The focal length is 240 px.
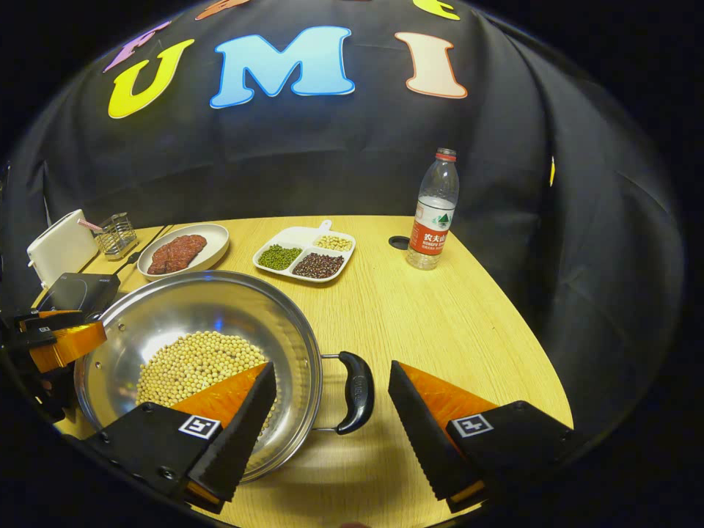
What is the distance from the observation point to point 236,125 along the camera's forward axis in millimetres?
434

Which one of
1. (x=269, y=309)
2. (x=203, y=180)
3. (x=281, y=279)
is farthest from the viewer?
(x=203, y=180)

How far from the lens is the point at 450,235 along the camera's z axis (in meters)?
0.54

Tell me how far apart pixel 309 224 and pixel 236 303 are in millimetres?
348

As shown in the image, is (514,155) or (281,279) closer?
(281,279)

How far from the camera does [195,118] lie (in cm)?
39.3

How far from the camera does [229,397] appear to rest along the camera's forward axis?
8.7 cm

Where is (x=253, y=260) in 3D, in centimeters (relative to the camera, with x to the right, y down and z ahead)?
(-16.8, -0.7, 37.8)

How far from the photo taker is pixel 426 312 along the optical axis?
12.48 inches

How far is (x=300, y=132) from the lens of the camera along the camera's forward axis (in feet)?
1.56

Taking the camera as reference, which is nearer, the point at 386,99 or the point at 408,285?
the point at 408,285

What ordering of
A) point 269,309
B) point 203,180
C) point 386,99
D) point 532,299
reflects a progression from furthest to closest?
point 532,299 > point 203,180 > point 386,99 > point 269,309

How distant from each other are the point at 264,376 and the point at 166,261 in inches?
15.68

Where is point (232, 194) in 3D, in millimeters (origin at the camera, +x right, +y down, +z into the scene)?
(-314, -212, 542)

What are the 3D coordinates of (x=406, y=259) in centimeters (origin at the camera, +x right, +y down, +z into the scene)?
(10.1, -1.0, 42.8)

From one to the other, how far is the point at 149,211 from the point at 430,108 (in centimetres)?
87.9

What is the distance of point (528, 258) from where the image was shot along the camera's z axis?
2.243 ft

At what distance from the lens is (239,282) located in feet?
0.79

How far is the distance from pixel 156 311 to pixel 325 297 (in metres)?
0.24

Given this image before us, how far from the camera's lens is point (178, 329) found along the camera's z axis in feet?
0.75

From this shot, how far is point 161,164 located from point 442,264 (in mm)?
772

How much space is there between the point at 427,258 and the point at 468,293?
99mm
